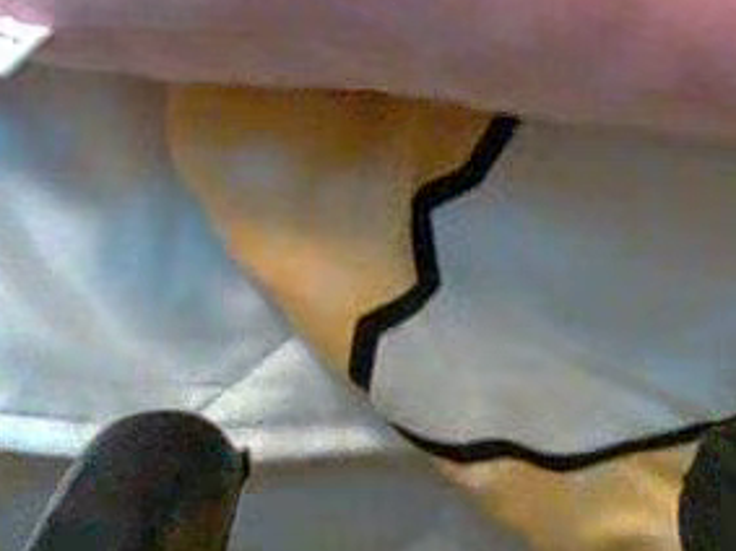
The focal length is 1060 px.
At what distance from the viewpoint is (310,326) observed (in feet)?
0.77

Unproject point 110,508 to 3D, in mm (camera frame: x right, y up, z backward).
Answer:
(-19, -18, -79)

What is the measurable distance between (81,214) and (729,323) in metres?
0.14

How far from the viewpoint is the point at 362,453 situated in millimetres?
271

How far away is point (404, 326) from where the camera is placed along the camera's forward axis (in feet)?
0.75

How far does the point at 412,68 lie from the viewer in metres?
0.17

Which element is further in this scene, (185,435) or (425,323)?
(425,323)

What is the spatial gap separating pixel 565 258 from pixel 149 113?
0.318ft

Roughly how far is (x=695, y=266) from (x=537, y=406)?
0.05 m

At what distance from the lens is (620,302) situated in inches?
8.66

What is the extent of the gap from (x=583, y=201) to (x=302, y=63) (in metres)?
0.07

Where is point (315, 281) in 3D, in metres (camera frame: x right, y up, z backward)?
(-0.011, -0.002, -0.229)

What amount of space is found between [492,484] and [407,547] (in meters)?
0.10

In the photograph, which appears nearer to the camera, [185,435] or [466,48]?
[185,435]

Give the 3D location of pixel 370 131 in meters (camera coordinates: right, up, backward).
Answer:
(0.001, 0.029, -0.218)

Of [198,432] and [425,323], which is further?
[425,323]

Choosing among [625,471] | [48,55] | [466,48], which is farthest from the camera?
[625,471]

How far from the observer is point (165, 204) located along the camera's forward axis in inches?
9.54

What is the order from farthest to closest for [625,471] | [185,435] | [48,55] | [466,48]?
[625,471]
[48,55]
[466,48]
[185,435]

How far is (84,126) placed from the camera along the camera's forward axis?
24.0 cm

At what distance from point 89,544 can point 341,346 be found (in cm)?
16.0

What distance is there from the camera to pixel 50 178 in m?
0.24

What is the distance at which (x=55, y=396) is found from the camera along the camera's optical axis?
0.25 meters
